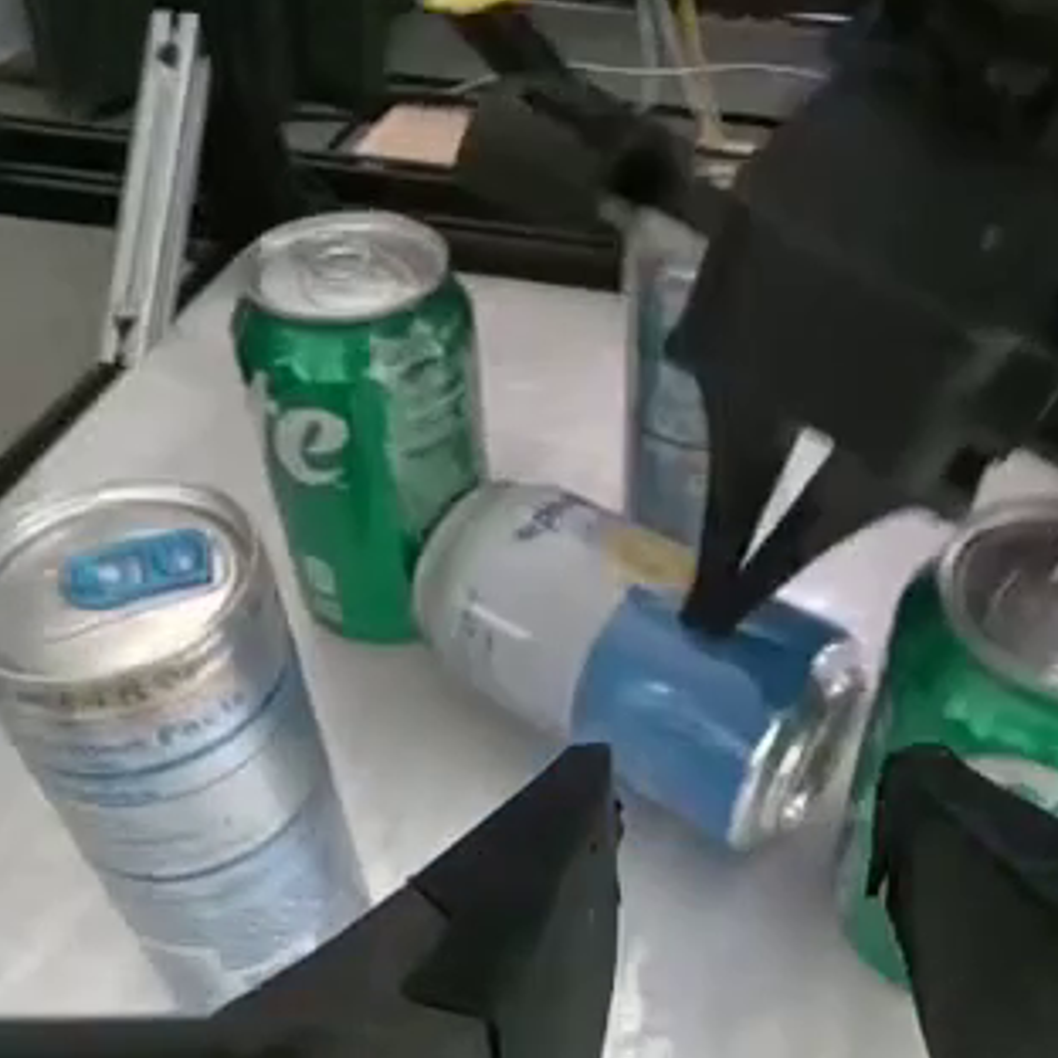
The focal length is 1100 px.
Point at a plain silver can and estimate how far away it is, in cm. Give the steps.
Location: (116, 615)
Edges: (52, 800), (294, 649)
Apparent size = √((294 - 52)² + (800 - 649)²) = 285 px
Actual size ≈ 5.1 cm
Distance from the camera = focal length · actual size / apparent size = 1100 · 5.1 / 285 = 19.7 cm
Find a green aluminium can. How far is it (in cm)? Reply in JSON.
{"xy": [350, 313], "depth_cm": 28.3}
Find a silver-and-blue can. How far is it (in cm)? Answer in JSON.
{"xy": [547, 581], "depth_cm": 28.9}
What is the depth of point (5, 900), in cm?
30.3
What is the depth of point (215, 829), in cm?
21.5
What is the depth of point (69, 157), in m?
0.581
